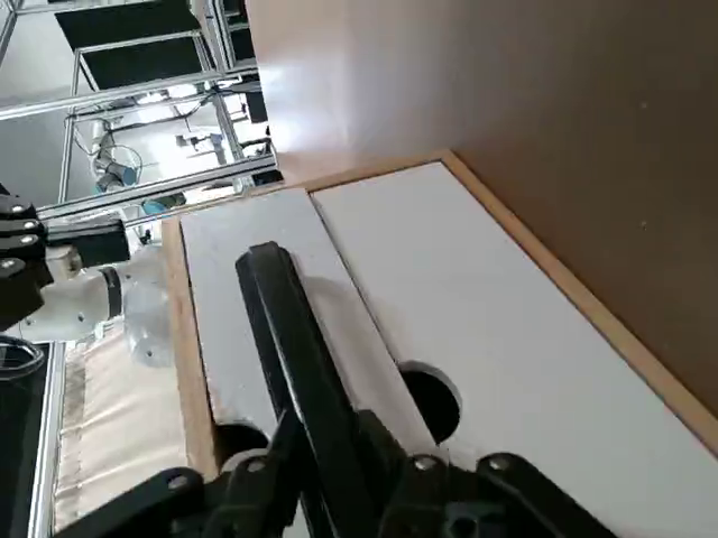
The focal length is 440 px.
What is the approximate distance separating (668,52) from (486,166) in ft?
0.432

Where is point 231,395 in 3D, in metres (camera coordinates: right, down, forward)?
(-0.057, 0.055, 0.191)

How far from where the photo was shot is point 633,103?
0.172 meters

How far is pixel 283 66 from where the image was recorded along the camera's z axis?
831mm

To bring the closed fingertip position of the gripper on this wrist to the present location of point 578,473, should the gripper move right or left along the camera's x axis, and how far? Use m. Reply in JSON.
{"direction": "right", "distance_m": 0.091}

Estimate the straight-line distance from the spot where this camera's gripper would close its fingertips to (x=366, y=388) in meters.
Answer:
0.032

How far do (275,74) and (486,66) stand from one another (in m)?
0.809

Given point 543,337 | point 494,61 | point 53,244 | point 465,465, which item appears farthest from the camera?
point 53,244

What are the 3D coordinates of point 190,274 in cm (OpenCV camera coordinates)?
(-9.5, 0.2, 24.2)

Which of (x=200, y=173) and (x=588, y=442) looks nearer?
(x=588, y=442)

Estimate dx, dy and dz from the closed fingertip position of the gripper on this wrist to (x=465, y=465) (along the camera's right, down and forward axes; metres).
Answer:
(0.049, 0.020, 0.010)

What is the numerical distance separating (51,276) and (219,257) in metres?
0.109

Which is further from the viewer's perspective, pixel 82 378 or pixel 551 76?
pixel 82 378

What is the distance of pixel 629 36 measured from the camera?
16.6 cm

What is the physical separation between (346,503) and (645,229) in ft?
0.534

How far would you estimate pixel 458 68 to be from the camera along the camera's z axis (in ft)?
0.925

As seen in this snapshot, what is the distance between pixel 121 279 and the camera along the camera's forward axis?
2.507ft

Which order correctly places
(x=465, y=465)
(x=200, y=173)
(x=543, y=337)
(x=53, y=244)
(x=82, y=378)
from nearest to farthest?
(x=465, y=465) → (x=543, y=337) → (x=53, y=244) → (x=200, y=173) → (x=82, y=378)

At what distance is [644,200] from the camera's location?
0.591 feet

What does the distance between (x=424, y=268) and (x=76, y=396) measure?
1.733 m

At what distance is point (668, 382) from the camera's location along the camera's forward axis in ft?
0.612

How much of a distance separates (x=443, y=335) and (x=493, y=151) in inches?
5.17

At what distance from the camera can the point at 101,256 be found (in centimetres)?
29.8

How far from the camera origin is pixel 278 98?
99.2 centimetres

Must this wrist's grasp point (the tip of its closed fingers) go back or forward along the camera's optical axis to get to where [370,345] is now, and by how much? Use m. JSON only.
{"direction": "forward", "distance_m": 0.045}

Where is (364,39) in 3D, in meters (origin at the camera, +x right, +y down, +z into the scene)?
(0.003, -0.224, 0.419)

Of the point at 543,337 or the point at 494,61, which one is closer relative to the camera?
the point at 543,337
